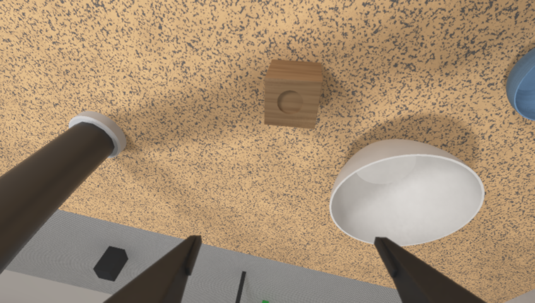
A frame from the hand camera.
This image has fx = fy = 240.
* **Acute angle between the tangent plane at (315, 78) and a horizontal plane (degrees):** 89
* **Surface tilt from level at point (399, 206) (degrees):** 59
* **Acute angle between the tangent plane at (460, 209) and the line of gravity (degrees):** 15
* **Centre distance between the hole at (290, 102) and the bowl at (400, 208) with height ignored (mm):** 196
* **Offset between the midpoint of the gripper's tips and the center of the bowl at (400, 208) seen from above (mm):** 196
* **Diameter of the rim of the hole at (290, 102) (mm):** 30
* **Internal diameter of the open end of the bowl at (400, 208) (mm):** 173
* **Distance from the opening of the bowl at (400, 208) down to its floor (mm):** 87
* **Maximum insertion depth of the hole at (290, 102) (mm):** 4
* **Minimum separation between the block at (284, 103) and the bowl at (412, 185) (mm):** 65
